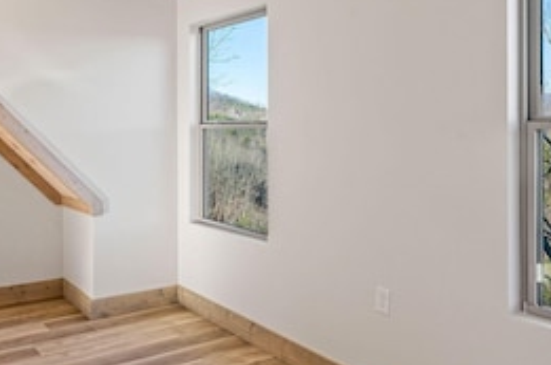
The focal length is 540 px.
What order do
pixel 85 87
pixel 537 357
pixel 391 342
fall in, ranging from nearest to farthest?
1. pixel 537 357
2. pixel 391 342
3. pixel 85 87

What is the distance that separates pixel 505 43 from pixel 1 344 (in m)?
2.94

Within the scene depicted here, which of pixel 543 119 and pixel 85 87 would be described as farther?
pixel 85 87

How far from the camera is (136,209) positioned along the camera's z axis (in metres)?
3.56

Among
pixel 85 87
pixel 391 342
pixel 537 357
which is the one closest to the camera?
pixel 537 357

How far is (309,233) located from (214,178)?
102 cm

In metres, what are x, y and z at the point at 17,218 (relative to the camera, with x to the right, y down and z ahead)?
(-1.88, 0.26, 3.65)

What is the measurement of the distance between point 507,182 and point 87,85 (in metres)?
2.30

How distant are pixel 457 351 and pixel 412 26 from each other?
1.30 metres

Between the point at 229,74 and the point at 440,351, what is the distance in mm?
1982

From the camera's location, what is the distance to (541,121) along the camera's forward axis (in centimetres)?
216

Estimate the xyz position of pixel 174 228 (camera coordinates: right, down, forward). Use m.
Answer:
(-0.75, 0.32, 3.80)

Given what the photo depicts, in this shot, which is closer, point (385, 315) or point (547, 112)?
point (547, 112)

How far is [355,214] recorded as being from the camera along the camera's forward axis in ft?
8.71

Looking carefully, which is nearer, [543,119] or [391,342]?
[543,119]

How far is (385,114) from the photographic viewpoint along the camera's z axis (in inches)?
97.8

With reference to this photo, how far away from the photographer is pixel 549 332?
2118 mm

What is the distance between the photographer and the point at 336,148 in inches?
107

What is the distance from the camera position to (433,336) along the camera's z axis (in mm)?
2423

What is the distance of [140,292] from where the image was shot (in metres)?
3.65

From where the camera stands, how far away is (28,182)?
12.1 ft

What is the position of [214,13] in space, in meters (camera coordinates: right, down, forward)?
(-0.41, -1.08, 3.32)

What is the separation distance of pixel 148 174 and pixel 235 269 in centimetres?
87
